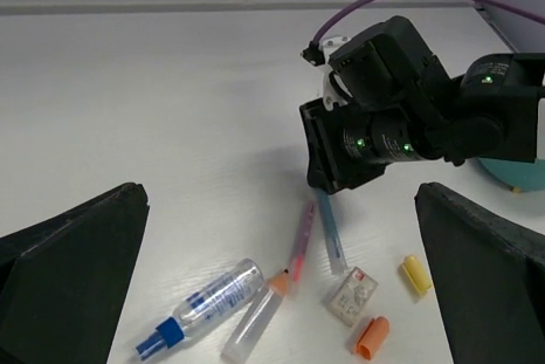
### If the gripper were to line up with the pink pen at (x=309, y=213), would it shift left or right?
Right!

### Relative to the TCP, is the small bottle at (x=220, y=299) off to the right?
no

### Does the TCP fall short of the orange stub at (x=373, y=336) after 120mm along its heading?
no

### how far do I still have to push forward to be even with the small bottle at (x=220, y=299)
I'd say 72mm.

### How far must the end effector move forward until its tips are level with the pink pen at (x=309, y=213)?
184mm from the fingertips.

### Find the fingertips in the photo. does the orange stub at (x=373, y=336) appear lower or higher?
In the photo, the orange stub at (x=373, y=336) appears lower than the fingertips.

